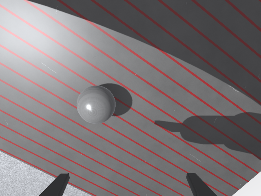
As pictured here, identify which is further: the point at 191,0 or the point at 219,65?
the point at 219,65

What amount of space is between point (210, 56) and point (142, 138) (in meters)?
0.17

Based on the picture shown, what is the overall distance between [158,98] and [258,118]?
17.7cm

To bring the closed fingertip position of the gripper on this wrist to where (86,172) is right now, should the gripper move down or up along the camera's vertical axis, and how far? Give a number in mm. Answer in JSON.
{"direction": "down", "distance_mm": 77}

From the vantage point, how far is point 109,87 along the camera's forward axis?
26.7 centimetres

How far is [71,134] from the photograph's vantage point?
0.971 ft

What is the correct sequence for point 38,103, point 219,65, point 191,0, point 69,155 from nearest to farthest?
point 191,0, point 219,65, point 38,103, point 69,155

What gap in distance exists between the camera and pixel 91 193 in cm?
34.2

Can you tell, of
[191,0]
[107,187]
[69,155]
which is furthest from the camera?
[107,187]

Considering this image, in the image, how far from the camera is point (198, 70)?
0.26 meters

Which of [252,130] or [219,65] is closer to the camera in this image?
[219,65]

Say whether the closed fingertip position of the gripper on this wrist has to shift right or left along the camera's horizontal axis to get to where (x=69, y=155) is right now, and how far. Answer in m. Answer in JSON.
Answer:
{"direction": "left", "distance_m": 0.113}

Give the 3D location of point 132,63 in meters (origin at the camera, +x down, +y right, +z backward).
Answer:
(-0.053, 0.003, -0.254)

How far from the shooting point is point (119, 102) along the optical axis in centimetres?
27.6

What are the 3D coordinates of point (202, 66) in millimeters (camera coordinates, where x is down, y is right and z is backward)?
(-48, 112, -255)

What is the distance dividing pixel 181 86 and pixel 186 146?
0.12 meters

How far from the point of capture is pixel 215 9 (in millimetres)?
229

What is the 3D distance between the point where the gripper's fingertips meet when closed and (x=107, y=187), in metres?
0.23

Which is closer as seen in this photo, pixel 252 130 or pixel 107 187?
pixel 252 130

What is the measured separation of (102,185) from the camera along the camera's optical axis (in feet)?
1.10

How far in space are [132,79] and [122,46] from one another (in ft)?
0.17

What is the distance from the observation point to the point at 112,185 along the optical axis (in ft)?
1.10

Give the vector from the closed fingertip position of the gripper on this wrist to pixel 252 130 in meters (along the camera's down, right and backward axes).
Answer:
(-0.011, 0.218, -0.146)

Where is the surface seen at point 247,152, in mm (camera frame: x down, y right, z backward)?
(100, 217, -307)

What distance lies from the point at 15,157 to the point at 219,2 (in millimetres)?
428

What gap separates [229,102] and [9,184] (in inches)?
65.41

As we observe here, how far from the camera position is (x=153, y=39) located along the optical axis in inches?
9.55
